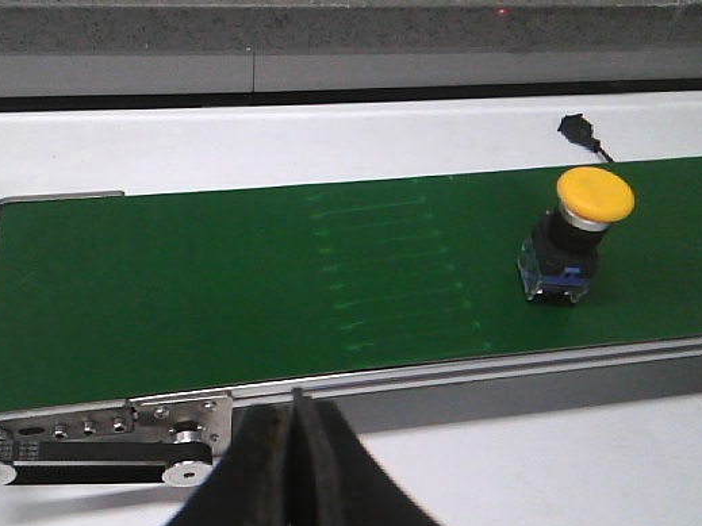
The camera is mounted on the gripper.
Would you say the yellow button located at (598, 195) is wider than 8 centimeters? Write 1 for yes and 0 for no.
0

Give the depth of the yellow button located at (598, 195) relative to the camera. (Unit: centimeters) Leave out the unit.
35.1

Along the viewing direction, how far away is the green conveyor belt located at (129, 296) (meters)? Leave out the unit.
0.379

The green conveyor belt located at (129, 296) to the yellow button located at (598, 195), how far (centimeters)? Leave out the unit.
25.9

